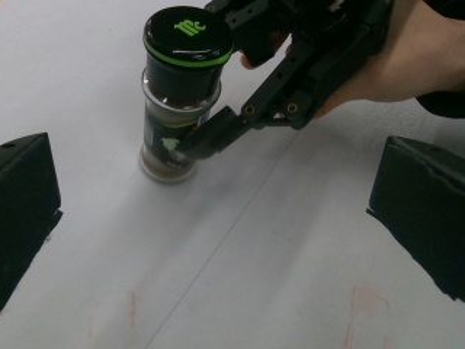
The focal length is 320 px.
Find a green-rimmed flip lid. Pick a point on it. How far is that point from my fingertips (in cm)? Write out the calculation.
Where the fingertips would meet: pixel (210, 161), depth ~ 10.8 cm
Green-rimmed flip lid: pixel (188, 35), depth ~ 13.7 cm
Forward = object depth - fingertip depth = 13.7 - 10.8 = 2.9 cm
Right of the fingertips ~ -0.8 cm
Down from the fingertips ~ -5.6 cm
Distance = sqrt(forward**2 + right**2 + down**2) = sqrt(2.9**2 + (-0.8)**2 + (-5.6)**2) = 6.4 cm
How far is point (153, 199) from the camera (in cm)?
21.2
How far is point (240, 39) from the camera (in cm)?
18.9
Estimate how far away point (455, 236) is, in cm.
6.6
